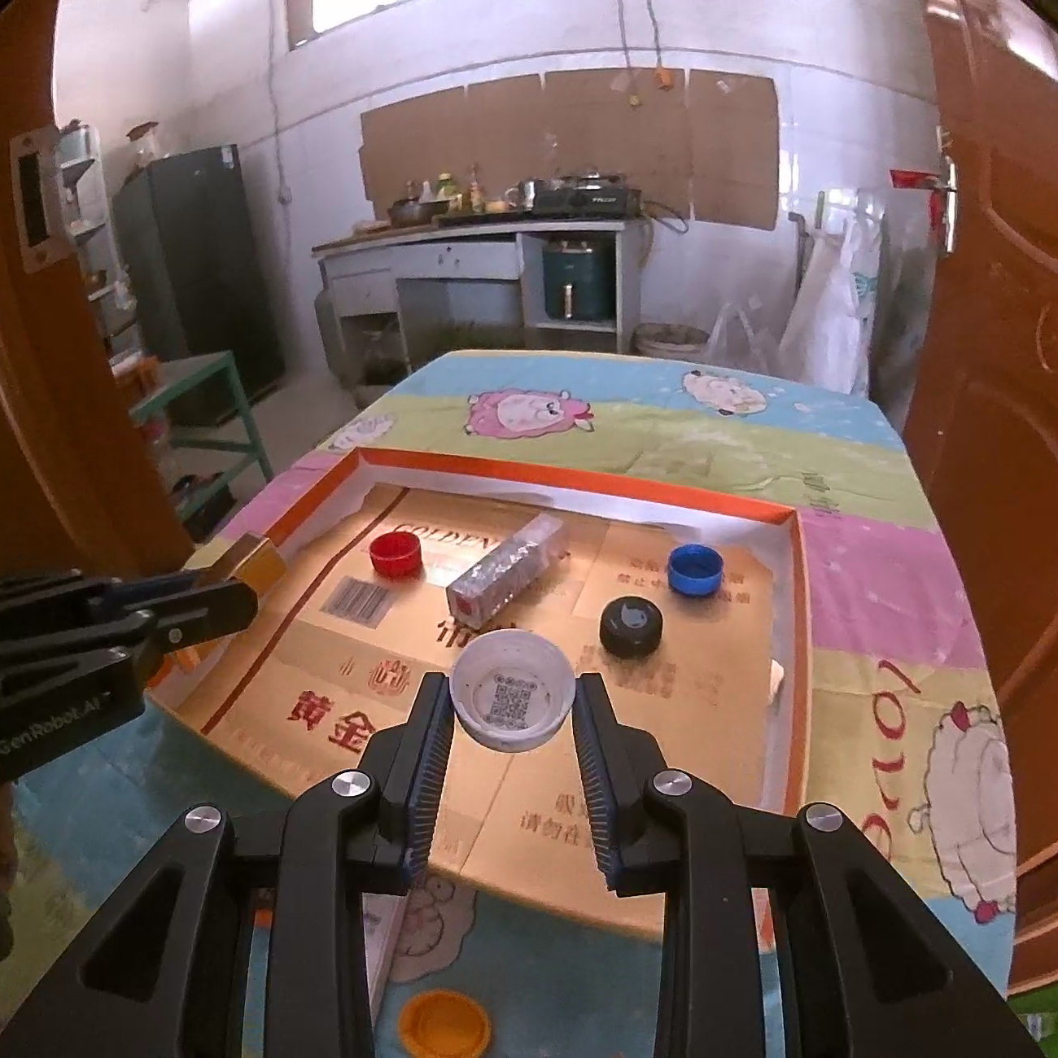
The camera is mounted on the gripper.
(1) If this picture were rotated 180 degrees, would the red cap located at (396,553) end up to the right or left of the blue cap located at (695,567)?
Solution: right
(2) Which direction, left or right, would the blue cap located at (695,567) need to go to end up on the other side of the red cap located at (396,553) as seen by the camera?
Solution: left
